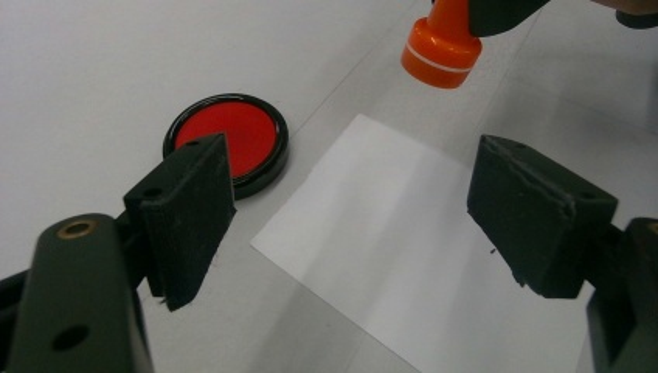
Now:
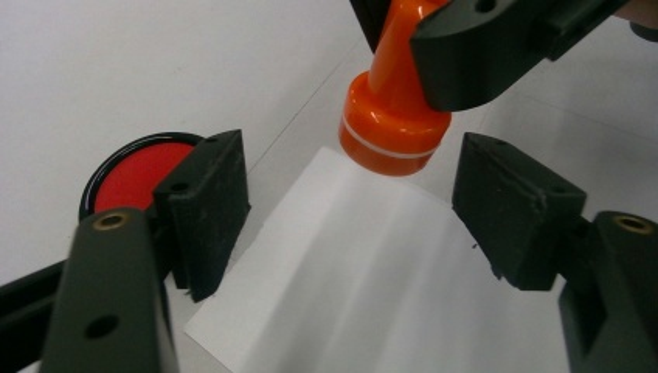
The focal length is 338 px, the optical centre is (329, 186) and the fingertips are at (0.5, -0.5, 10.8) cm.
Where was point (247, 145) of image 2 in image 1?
[293, 110]
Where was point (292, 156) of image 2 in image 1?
[333, 118]
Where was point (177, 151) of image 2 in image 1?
[240, 110]
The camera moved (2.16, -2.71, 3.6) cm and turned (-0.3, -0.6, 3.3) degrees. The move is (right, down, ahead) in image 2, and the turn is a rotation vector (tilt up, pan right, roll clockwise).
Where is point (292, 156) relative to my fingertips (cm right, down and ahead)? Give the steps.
Match in image 1: (333, 118)
Lens distortion: small
Without the rotation = (333, 118) rotated by (0.3, 0.6, -3.3) degrees = (333, 116)
Disparity in x = 333 − 292 = 41 px
Pixels from centre = 333 − 329 = 4 px
Depth = (focal length × move right − pixels from centre × move ahead) / disparity = (338 × 2.16 − 4 × 3.6) / 41 = (730.08 − 14.4) / 41 = 715.68 / 41 = 17.5 cm
Right of the camera = (x − centre x) × depth / focal length = (292 − 329) × 17.5 / 338 = -1.9 cm
Down from the camera = (y − centre y) × depth / focal length = (156 − 186) × 17.5 / 338 = -1.6 cm
From the fingertips = (right, down, depth) − fingertips = (-1.9, -1.6, 17.5) − (0.5, -0.5, 10.8) = (-2.4, -1.1, 6.7) cm
Between the fingers? no
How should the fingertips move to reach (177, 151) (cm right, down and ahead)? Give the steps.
Match in image 1: (240, 110)
Lens distortion: small
Without the rotation = (240, 110) rotated by (0.3, 0.6, -3.3) degrees = (239, 113)
Disparity in x = 239 − 177 = 62 px
Pixels from centre = 239 − 329 = -90 px
Depth = (focal length × move right − pixels from centre × move ahead) / disparity = (338 × 2.16 − (-90) × 3.6) / 62 = (730.08 − (-324)) / 62 = 1054.08 / 62 = 17.0 cm
Right of the camera = (x − centre x) × depth / focal length = (177 − 329) × 17.0 / 338 = -7.6 cm
Down from the camera = (y − centre y) × depth / focal length = (151 − 186) × 17.0 / 338 = -1.8 cm
From the fingertips = (right, down, depth) − fingertips = (-7.6, -1.8, 17.0) − (0.5, -0.5, 10.8) = (-8.1, -1.3, 6.2) cm
Between the fingers? no
